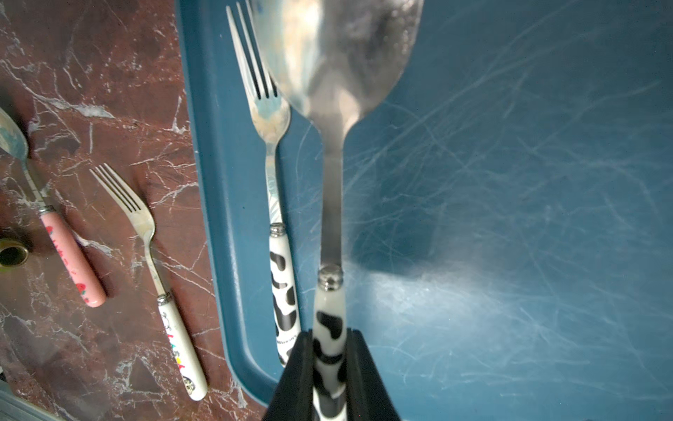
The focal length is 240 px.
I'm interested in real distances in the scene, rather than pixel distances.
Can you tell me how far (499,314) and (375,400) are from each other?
0.271 ft

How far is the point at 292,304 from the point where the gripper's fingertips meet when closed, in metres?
0.045

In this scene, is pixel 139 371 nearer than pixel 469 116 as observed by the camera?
No

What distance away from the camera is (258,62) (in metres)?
0.112

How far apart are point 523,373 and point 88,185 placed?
0.302 m

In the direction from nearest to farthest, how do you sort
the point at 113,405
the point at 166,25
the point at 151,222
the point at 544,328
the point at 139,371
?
the point at 544,328 → the point at 166,25 → the point at 151,222 → the point at 139,371 → the point at 113,405

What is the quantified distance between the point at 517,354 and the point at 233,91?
18.5cm

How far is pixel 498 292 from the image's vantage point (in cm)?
10.7

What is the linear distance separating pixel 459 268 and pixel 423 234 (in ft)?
0.072

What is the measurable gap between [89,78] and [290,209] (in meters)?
0.163

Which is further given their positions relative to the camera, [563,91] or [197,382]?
[197,382]

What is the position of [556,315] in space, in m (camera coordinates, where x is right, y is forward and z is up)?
(0.098, 0.103, -0.044)

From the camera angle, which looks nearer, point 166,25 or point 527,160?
point 527,160

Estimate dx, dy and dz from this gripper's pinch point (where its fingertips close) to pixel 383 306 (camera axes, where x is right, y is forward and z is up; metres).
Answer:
(0.027, 0.030, 0.002)

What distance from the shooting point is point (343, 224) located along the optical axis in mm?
120

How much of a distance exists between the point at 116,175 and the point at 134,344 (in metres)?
0.148

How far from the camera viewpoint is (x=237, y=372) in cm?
16.5

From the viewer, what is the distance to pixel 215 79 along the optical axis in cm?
12.6

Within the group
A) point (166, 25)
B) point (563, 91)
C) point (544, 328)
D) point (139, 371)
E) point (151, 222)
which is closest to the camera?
point (563, 91)

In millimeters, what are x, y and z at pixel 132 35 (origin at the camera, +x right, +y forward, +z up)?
(-118, 140, 95)

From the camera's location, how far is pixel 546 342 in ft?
0.350

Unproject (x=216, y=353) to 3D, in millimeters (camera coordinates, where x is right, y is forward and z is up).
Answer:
(-90, 186, -107)

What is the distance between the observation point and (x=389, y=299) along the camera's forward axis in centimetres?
12.3

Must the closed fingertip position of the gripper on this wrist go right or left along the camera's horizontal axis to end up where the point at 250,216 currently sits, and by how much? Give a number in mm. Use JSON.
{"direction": "left", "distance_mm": 48}

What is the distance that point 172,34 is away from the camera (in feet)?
0.435

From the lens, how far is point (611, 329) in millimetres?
98

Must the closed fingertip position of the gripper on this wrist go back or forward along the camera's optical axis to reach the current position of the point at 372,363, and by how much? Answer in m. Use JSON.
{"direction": "back", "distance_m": 0.020}
